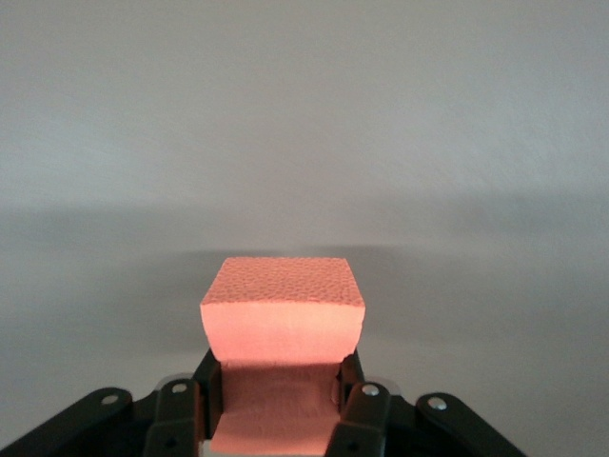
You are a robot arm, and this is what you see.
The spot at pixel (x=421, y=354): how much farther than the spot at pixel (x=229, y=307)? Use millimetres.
147 mm
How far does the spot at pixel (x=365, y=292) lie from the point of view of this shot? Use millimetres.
271 mm
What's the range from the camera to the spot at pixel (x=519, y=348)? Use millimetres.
279 mm
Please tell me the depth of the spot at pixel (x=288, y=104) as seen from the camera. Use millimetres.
253 mm
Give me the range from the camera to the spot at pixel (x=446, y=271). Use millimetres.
270 mm
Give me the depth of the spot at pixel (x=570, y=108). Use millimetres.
257 mm
